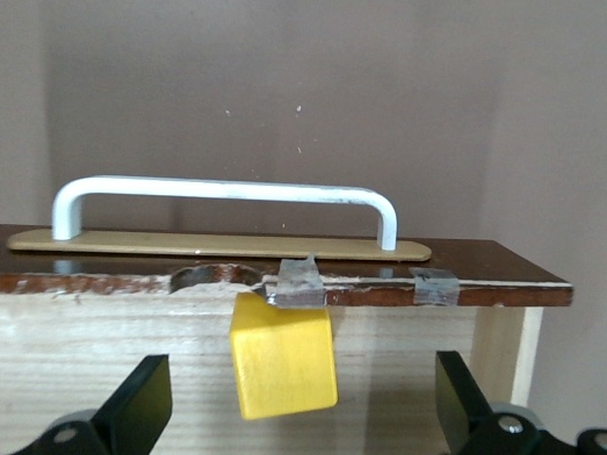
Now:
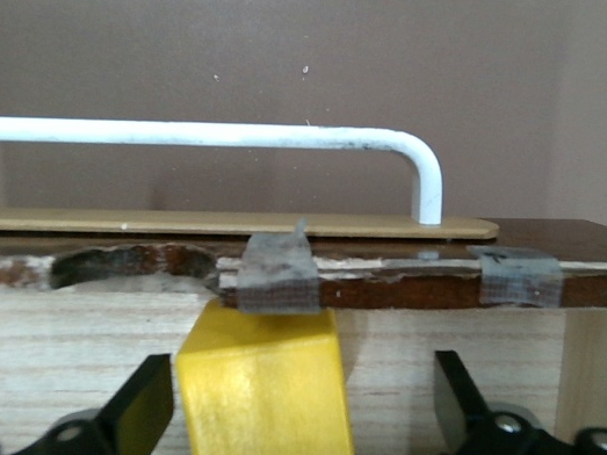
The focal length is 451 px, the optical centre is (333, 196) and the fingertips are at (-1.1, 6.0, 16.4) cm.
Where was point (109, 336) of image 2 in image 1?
[166, 316]
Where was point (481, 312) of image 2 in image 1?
[414, 307]
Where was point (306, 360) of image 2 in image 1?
[310, 334]
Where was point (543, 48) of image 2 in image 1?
[481, 99]
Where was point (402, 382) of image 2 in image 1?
[366, 348]
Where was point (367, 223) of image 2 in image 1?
[349, 249]
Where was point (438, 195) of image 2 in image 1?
[394, 232]
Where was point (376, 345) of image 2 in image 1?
[350, 323]
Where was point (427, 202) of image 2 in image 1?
[387, 236]
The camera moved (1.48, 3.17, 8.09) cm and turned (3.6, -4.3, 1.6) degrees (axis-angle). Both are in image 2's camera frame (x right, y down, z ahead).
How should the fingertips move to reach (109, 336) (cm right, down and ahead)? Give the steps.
Same point in image 1: (166, 316)
Lens distortion: small
Without the rotation = (166, 316) rotated by (-3.6, 4.3, -1.6) degrees = (205, 348)
Shift in x = 205 - 109 = 96 px
Pixels from centre = 205 - 333 = -128 px
Depth = (focal length * move right - pixels from centre * move ahead) / shift = (451 * 1.48 - (-128) * 8.09) / 96 = (667.48 - (-1035.52)) / 96 = 1703 / 96 = 17.7 cm
Right of the camera = (x - centre x) * depth / focal length = (109 - 333) * 17.7 / 451 = -8.8 cm
Down from the camera = (y - centre y) * depth / focal length = (336 - 196) * 17.7 / 451 = 5.5 cm
Offset = (right, down, depth) - fingertips = (-8.8, 5.5, 17.7) - (-1.1, 6.0, 16.4) = (-7.7, -0.5, 1.3) cm
Between the fingers? no
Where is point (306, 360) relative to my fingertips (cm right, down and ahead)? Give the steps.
Same point in image 1: (310, 334)
Lens distortion: small
Without the rotation = (310, 334) rotated by (-3.6, 4.3, -1.6) degrees = (348, 366)
Shift in x = 348 - 306 = 42 px
Pixels from centre = 348 - 333 = 15 px
Depth = (focal length * move right - pixels from centre * move ahead) / shift = (451 * 1.48 - 15 * 8.09) / 42 = (667.48 - 121.35) / 42 = 546.13 / 42 = 13.0 cm
Right of the camera = (x - centre x) * depth / focal length = (306 - 333) * 13.0 / 451 = -0.8 cm
Down from the camera = (y - centre y) * depth / focal length = (360 - 196) * 13.0 / 451 = 4.7 cm
Offset = (right, down, depth) - fingertips = (-0.8, 4.7, 13.0) - (-1.1, 6.0, 16.4) = (0.3, -1.3, -3.4) cm
Between the fingers? maybe
